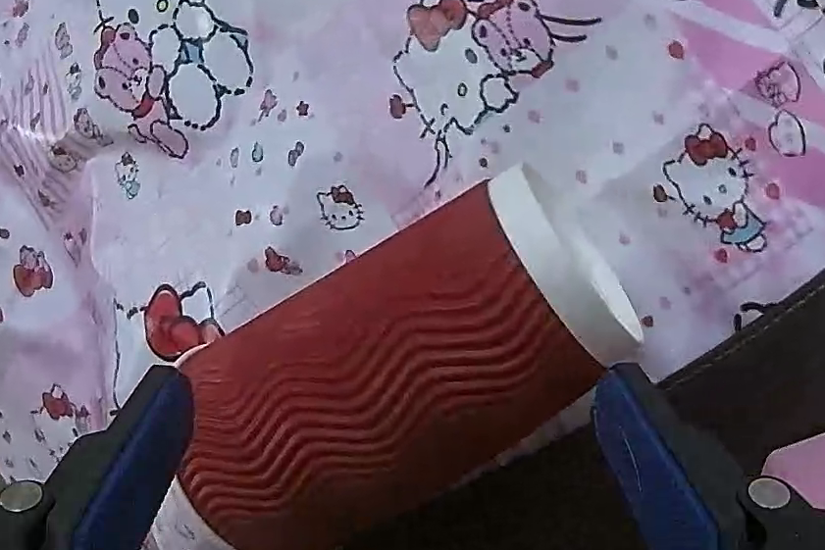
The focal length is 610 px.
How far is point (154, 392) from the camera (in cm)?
10.2
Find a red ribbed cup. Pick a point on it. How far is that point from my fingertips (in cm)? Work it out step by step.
Where the fingertips would meet: at (397, 378), depth ≈ 12.9 cm
Red ribbed cup: at (409, 367), depth ≈ 14.1 cm
Forward = object depth - fingertip depth = 14.1 - 12.9 = 1.2 cm
Right of the fingertips ≈ 0.3 cm
Down from the fingertips ≈ 0.1 cm
Straight-line distance = sqrt(forward^2 + right^2 + down^2) = sqrt(1.2^2 + 0.3^2 + 0.1^2) = 1.2 cm
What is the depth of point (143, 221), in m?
0.284
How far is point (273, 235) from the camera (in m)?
0.240
